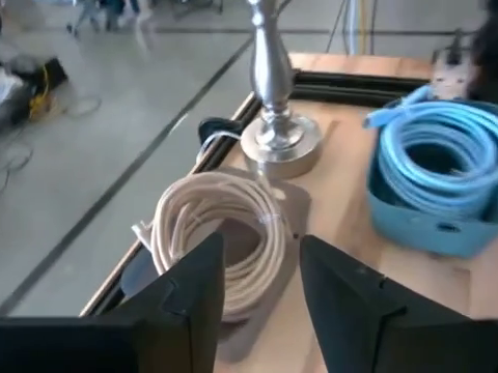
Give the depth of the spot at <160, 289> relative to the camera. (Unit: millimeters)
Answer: 68 mm
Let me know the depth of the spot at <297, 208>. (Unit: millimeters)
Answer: 467 mm
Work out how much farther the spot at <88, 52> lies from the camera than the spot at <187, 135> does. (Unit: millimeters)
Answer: 1192 mm
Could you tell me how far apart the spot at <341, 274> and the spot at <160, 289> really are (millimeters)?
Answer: 40 mm
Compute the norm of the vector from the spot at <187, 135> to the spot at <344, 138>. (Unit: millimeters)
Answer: 1660 mm
